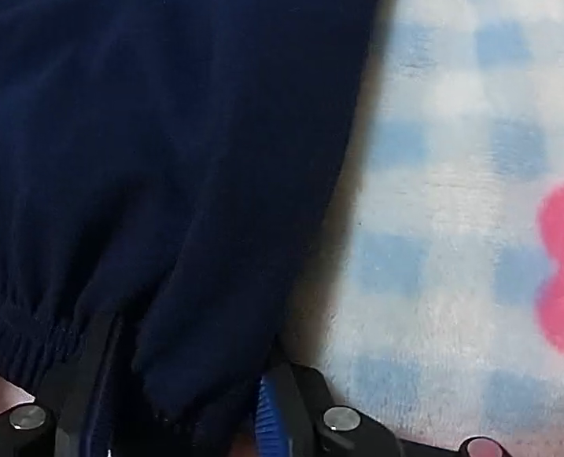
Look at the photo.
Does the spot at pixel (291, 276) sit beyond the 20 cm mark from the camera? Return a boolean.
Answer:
false
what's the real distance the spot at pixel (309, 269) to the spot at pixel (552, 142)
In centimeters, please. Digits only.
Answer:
6.8
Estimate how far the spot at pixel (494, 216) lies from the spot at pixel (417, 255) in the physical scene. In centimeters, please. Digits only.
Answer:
2.0
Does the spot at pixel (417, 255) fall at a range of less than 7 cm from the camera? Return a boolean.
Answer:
false
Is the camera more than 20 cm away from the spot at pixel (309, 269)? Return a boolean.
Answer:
false
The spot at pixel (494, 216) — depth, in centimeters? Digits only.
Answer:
10.5
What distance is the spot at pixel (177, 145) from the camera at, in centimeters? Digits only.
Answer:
12.5
